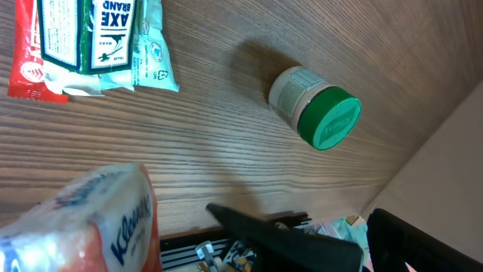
### In the gripper frame, how far must I translate up or down so I'm aligned with the green packet at pixel <86, 26>? A rough figure will do.
It's 7 cm up.

### how much left or right till im lined up with the green packet at pixel <86, 26>
A rough figure will do.
My estimate is 7 cm left.

### how far in front of the tool tip is the green packet at pixel <86, 26>, along the approach
A rough figure will do.
Around 6 cm forward.

